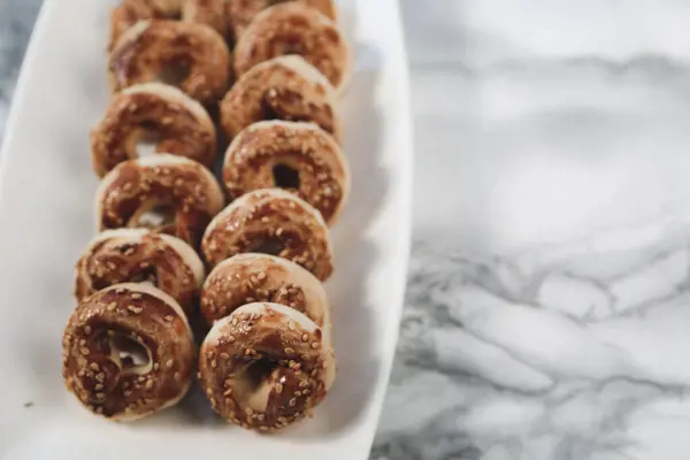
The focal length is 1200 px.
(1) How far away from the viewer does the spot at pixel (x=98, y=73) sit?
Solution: About 0.584m
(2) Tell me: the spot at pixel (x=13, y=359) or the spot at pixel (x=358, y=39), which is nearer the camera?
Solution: The spot at pixel (x=13, y=359)
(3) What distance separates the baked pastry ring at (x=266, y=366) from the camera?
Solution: About 0.484m
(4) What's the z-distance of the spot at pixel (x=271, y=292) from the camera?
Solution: About 0.485m
